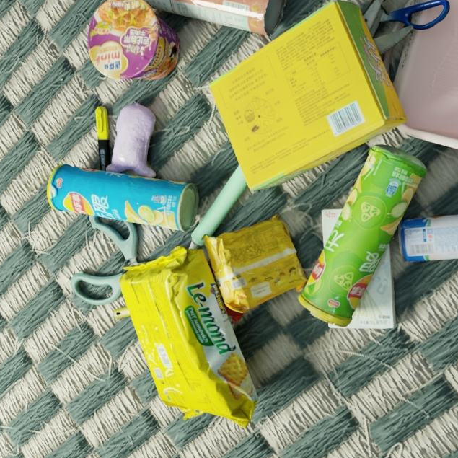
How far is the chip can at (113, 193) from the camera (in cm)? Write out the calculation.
Edges: (46, 186), (197, 209)
Actual size across the line of sight ≈ 21.9 cm
Size in pixels = √((197 − 46)² + (209 − 186)²) = 153 px
Focal length ≈ 660 px
Distance from the camera = focal length × actual size ÷ size in pixels = 660 × 21.9 ÷ 153 = 94.5 cm
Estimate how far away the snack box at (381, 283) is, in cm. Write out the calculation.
Edges: (340, 209), (353, 328)
Actual size across the line of sight ≈ 15.6 cm
Size in pixels = √((353 − 340)² + (328 − 209)²) = 120 px
Distance from the camera = focal length × actual size ÷ size in pixels = 660 × 15.6 ÷ 120 = 85.8 cm
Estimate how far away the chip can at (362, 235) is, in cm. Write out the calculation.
Edges: (403, 151), (319, 319)
Actual size across the line of sight ≈ 22.8 cm
Size in pixels = √((403 − 319)² + (319 − 151)²) = 188 px
Distance from the camera = focal length × actual size ÷ size in pixels = 660 × 22.8 ÷ 188 = 80.0 cm
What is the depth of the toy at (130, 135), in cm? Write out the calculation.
Edges: (137, 103), (137, 174)
Actual size across the line of sight ≈ 10.4 cm
Size in pixels = 174 − 103 = 71 px
Distance from the camera = focal length × actual size ÷ size in pixels = 660 × 10.4 ÷ 71 = 96.7 cm
